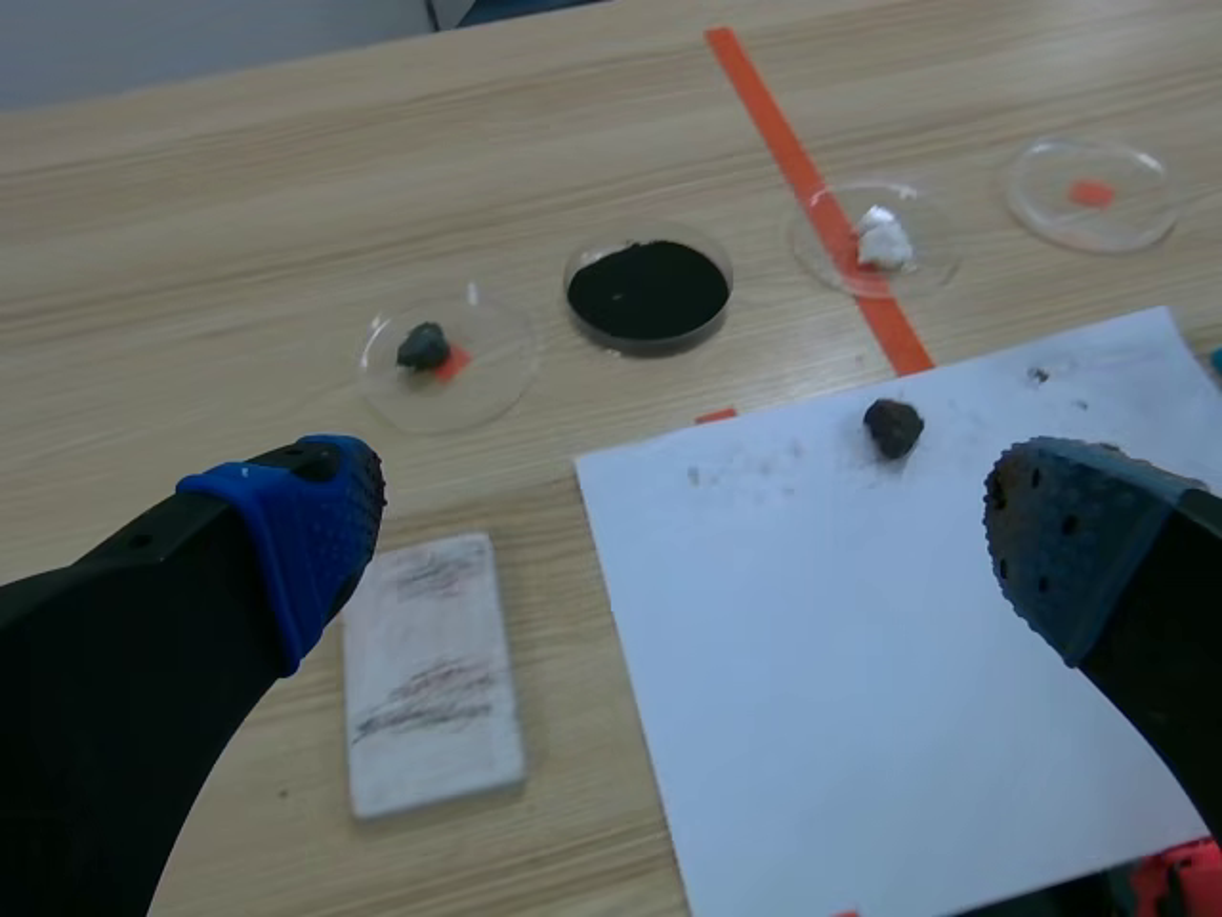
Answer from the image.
The span of the white slab @ column 430, row 669 from edge to edge is 6.2 cm.
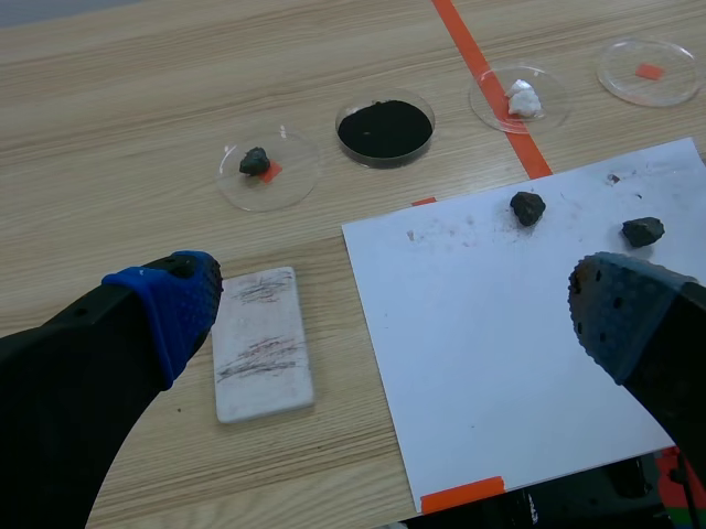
The span of the white chunk @ column 524, row 99 from edge to edge is 2.6 cm.
